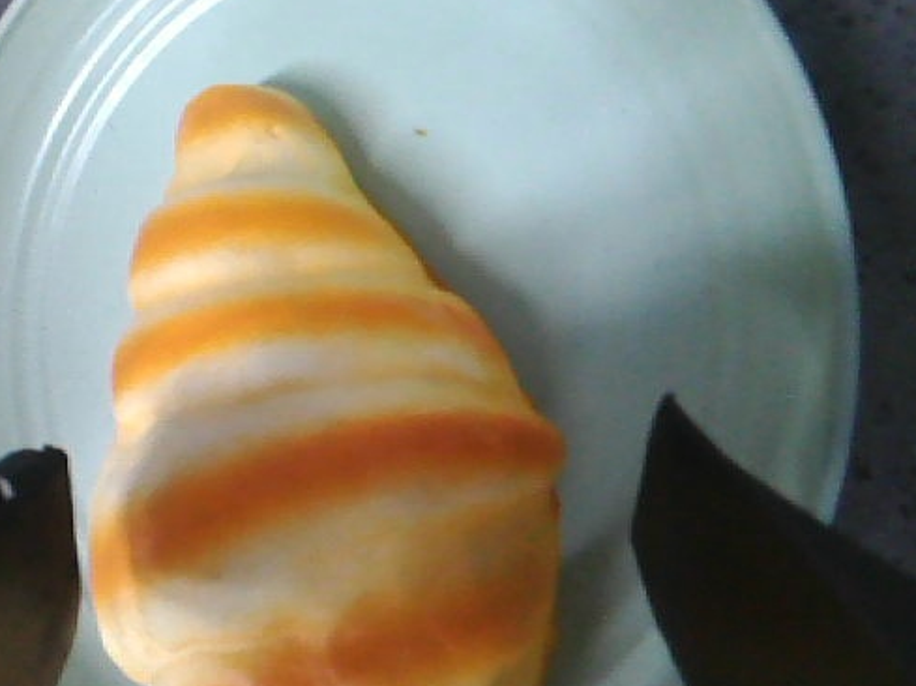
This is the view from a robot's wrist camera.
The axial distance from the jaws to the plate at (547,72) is 74 mm.
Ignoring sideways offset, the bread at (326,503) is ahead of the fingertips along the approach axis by 7 mm.
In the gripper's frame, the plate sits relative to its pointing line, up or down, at 43 mm up.
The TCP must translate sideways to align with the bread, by 4 mm to the left.
